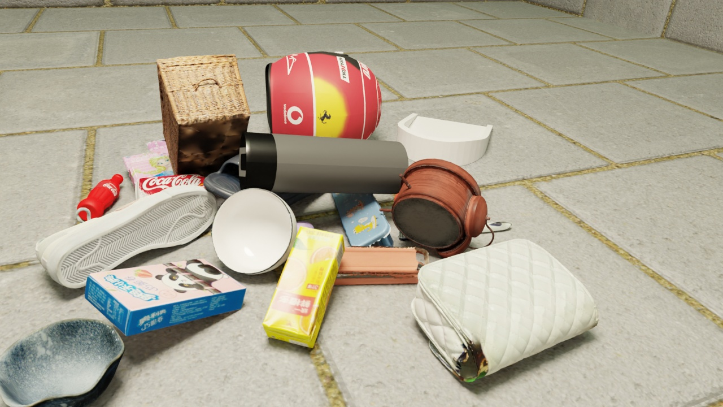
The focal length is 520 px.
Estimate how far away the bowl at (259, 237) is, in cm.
70.1
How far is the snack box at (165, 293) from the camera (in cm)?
59.4
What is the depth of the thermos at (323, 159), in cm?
75.6
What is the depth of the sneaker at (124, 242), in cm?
71.0
